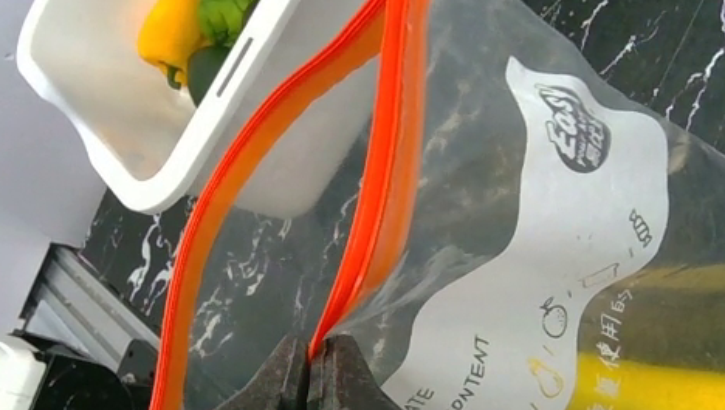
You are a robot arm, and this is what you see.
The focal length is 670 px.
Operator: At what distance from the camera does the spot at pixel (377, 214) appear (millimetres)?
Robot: 132 millimetres
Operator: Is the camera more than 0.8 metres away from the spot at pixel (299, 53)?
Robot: no
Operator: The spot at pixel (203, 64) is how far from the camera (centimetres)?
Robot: 57.4 centimetres
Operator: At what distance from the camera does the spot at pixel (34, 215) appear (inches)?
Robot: 28.4 inches
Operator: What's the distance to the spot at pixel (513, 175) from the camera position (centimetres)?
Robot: 15.2 centimetres
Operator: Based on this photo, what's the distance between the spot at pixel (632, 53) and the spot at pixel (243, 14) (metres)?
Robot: 0.296 metres
